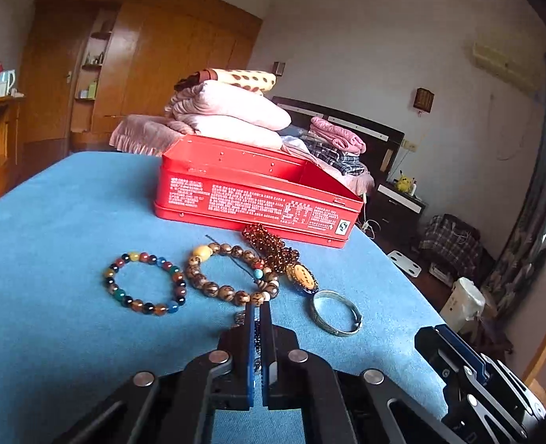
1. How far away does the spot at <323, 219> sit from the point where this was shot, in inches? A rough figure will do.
11 in.
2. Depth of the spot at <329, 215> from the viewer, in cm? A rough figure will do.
29 cm.
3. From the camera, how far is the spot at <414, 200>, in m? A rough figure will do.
1.91 m.
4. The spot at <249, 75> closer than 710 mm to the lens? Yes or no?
No.
